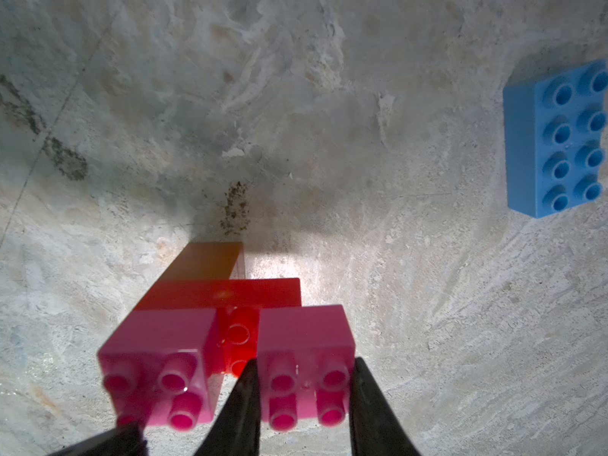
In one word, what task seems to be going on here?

Stacking

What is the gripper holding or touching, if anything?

A pink studded brick

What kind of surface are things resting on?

A worn, mottled grey surface

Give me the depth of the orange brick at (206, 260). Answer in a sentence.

From the viewpoint of this photo, the orange brick at (206, 260) is 5.0 inches away.

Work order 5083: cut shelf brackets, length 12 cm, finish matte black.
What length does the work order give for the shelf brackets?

12 cm

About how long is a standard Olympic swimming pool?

50 metres

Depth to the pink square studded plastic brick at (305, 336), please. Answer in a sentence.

The estimated depth of the pink square studded plastic brick at (305, 336) from the camera is 3.2 inches.

